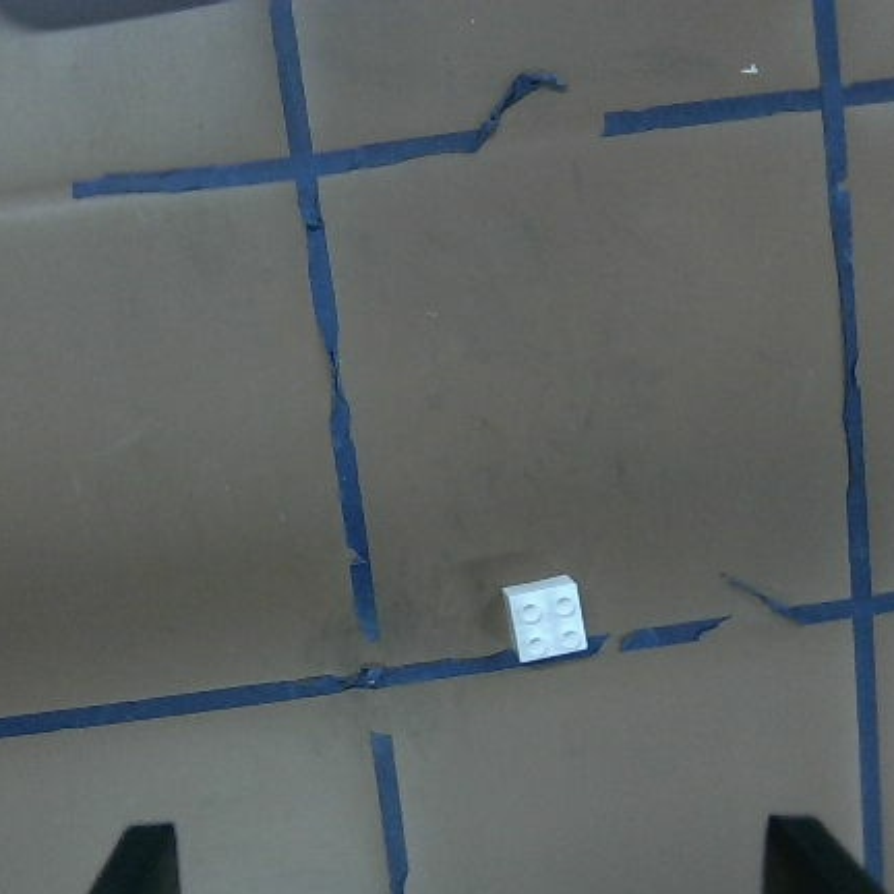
How far left or right should I steer the arm to line up with the block at <545, 611> (inches)? Reply in plain English. -> From here, 2.2 in to the right.
How much distance separates the camera from the block at <545, 611> (inches)? Reply in plain English. -> Close to 17.2 in.
